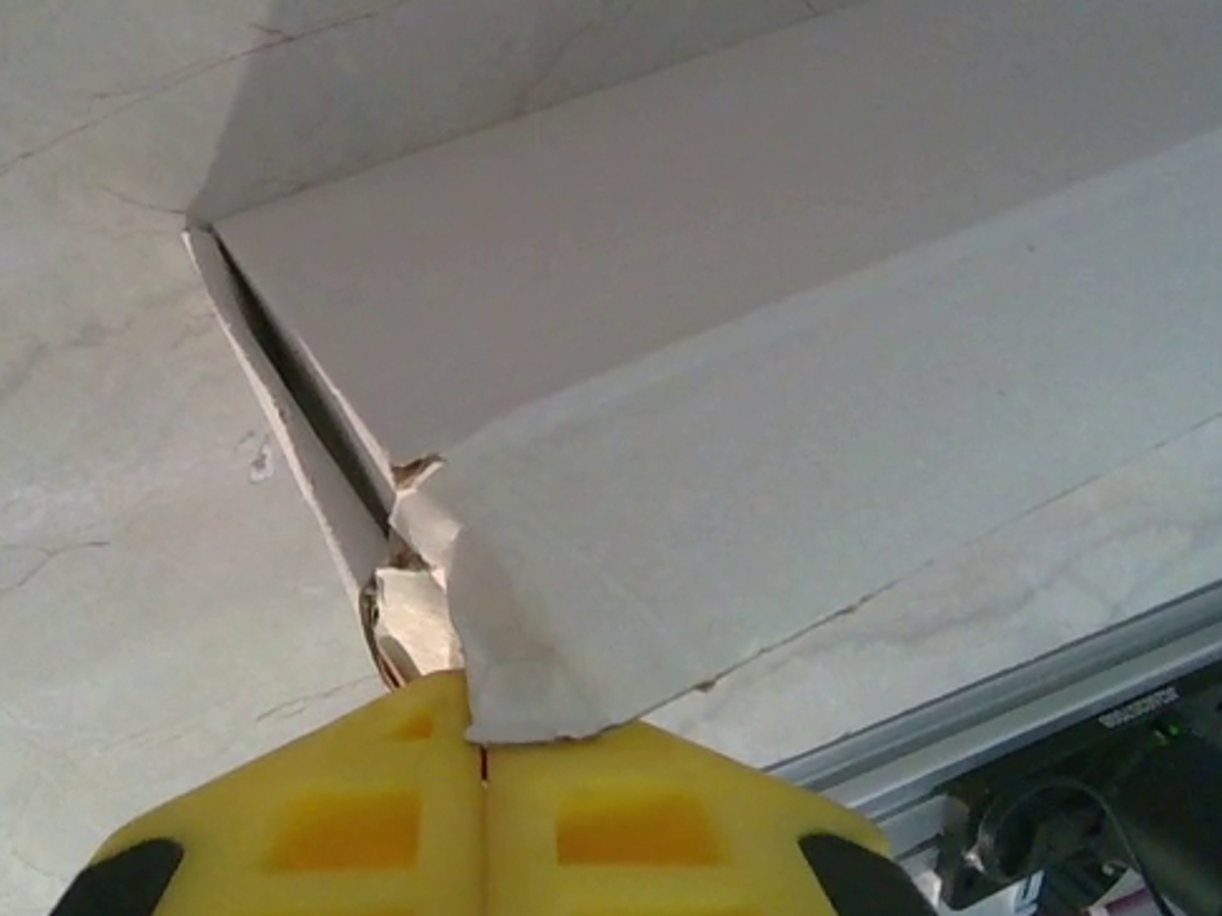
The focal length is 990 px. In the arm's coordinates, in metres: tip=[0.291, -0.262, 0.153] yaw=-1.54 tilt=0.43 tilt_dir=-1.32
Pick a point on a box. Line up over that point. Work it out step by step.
Box: pixel (661, 365)
Going straight down, the gripper lands at: (219, 321)
Gap right in the image ≈ 0.022 m
Gap up in the image ≈ 0.030 m (measured parallel to the ground, though from here the point appears below the landing spot)
Image right, in the arm's axes = (cos(yaw), sin(yaw)) = (cos(-1.54), sin(-1.54)) = (0.031, -1.000)
Image up, in the arm's axes = (-sin(yaw), cos(yaw)) = (1.000, 0.031)
Move = gap right · image right + gap up · image up = 0.022 · (0.031, -1.000) + 0.030 · (1.000, 0.031) = (0.031, -0.021) m
Goal = tip + move = (0.291, -0.262) + (0.031, -0.021) = (0.322, -0.283) m
Length of the move = √(0.031² + (-0.021)²) = 0.037 m
Already lined up (within 0.02 m)? 0.037 ≥ 0.02, so no
